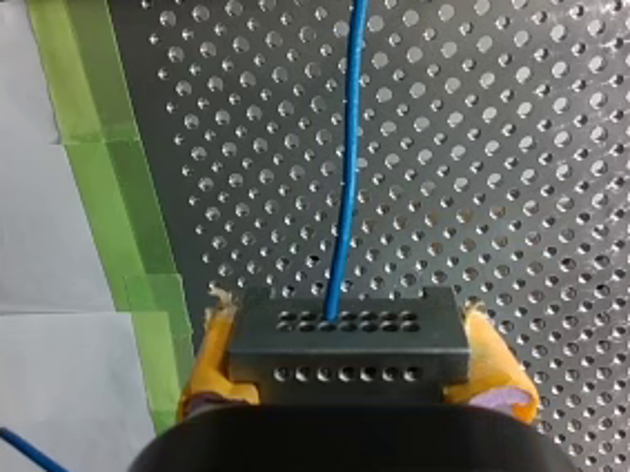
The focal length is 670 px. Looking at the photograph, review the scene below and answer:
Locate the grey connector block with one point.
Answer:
(348, 348)

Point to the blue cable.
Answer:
(348, 159)

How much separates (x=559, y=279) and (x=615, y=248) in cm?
3.8

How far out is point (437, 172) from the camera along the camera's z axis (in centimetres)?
40.8

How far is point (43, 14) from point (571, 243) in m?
0.348

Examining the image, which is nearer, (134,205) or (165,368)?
(134,205)

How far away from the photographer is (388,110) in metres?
0.398

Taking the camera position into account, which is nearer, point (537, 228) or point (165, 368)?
point (537, 228)

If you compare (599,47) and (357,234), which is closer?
(599,47)

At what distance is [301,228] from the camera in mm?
432

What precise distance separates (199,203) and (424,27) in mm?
177

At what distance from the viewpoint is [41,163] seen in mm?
441

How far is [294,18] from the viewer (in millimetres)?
388

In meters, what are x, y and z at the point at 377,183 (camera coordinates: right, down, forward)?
(0.039, -0.033, 0.415)

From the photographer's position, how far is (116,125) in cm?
42.5

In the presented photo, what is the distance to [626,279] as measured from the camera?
41.6cm

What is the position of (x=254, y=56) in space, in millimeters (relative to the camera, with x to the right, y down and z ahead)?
(-35, -106, 399)

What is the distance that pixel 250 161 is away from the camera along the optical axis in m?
0.425

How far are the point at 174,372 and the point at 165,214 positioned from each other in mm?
120
